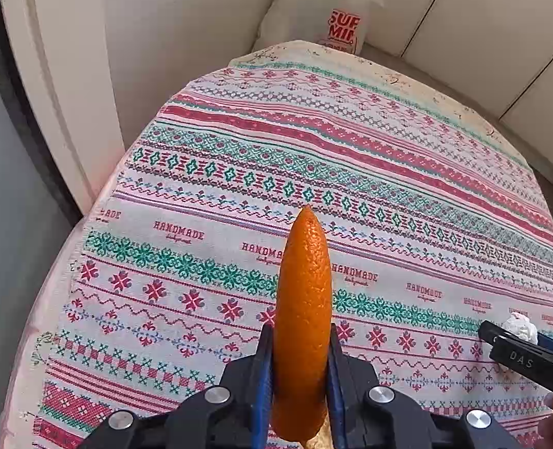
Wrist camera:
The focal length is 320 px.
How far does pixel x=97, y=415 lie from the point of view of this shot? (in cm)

16.2 centimetres.

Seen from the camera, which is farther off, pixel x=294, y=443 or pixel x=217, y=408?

Pixel x=294, y=443.

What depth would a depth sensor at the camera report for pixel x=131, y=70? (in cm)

39.0 centimetres.

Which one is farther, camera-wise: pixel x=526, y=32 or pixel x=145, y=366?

Pixel x=526, y=32.

